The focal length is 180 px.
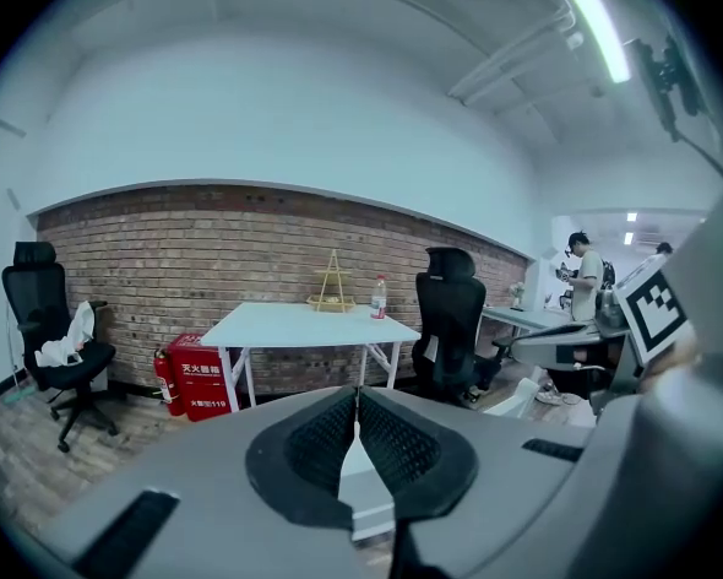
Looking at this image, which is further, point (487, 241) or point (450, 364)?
point (487, 241)

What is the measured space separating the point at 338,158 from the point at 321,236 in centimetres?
48.2

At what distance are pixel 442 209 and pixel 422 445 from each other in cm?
152.9

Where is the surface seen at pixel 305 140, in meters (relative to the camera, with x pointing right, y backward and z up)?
(-0.312, -0.882, 0.864)

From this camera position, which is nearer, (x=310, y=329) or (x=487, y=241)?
(x=310, y=329)

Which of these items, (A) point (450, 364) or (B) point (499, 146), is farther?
(B) point (499, 146)

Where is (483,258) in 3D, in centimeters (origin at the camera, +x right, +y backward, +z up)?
(125.4, -171.9, 32.7)

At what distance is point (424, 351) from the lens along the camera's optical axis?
1126 mm

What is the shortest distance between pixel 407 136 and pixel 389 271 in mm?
1003

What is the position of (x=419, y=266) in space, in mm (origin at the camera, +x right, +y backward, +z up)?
(457, -1421, 179)

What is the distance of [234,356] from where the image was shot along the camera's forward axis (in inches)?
38.18

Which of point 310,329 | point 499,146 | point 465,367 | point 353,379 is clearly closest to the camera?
point 310,329

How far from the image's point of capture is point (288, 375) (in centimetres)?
113.8

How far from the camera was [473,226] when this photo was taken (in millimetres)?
1450

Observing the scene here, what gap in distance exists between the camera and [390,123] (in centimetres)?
104.7

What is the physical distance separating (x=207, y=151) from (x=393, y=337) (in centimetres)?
134.2

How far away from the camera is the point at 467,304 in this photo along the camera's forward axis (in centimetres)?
87.3

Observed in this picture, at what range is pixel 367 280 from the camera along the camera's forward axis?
4.161ft

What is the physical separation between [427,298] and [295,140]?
1.23 m

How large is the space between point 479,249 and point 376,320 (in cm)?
151.8

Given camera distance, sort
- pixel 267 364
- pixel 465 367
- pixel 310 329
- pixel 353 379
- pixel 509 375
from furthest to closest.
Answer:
pixel 509 375, pixel 353 379, pixel 267 364, pixel 465 367, pixel 310 329

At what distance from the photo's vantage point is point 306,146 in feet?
2.92

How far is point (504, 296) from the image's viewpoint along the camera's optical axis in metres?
1.97
